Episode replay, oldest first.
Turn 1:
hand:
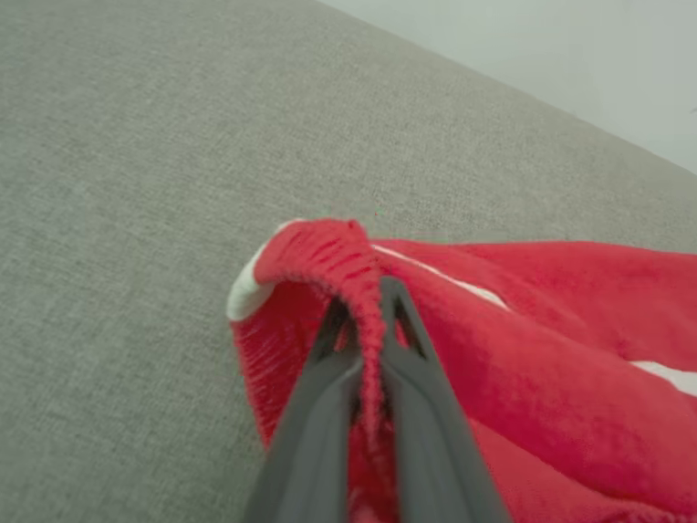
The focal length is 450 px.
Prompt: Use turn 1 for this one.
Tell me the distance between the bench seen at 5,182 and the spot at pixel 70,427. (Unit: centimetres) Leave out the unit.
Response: 8.9

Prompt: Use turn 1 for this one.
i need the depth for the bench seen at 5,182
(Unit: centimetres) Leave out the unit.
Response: 14.8

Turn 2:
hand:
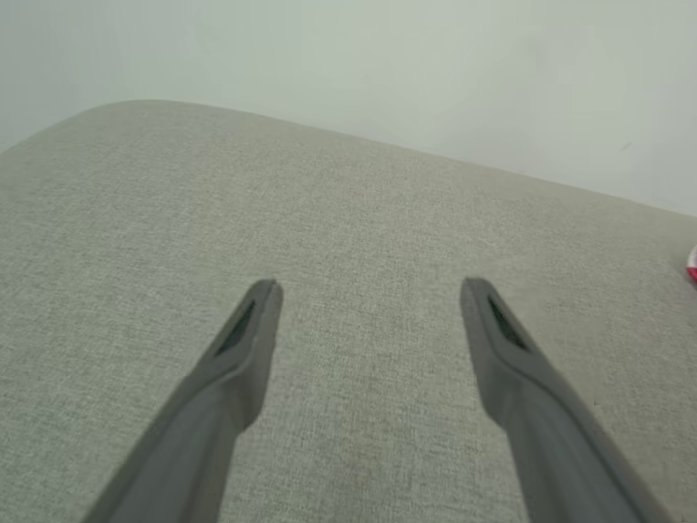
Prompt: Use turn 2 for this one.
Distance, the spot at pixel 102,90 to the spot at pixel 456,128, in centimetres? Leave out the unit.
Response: 51.7

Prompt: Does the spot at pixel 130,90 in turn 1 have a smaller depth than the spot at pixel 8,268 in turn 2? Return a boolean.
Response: True

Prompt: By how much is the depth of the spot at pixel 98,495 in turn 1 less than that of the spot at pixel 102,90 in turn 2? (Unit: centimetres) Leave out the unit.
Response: 53.7

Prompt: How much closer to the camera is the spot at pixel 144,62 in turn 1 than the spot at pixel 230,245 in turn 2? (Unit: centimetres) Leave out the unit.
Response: 4.6

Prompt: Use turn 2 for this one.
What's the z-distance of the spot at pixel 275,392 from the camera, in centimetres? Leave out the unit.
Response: 18.9

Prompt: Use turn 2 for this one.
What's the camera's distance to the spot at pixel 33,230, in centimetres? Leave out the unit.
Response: 24.9

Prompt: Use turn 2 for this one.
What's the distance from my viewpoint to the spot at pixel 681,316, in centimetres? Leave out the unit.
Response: 25.7

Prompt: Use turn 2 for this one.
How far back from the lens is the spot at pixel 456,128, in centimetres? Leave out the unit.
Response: 58.1

